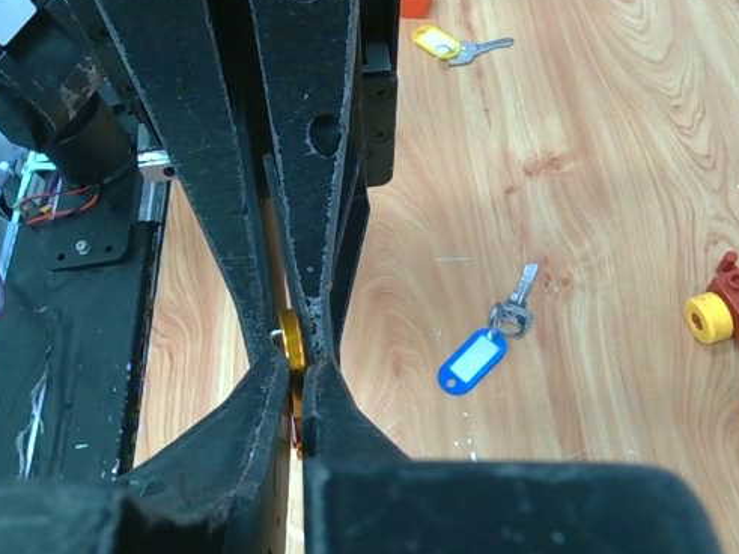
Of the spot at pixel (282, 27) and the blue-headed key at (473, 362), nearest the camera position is the spot at pixel (282, 27).
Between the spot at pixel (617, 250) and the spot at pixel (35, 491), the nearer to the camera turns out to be the spot at pixel (35, 491).
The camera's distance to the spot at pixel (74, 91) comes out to 42.5cm.
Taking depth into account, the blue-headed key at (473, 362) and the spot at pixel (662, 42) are 28.9cm apart.
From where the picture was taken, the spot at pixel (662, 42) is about 49.2cm away.
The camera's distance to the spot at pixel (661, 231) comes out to 41.7cm.
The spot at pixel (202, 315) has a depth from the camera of 44.5cm.
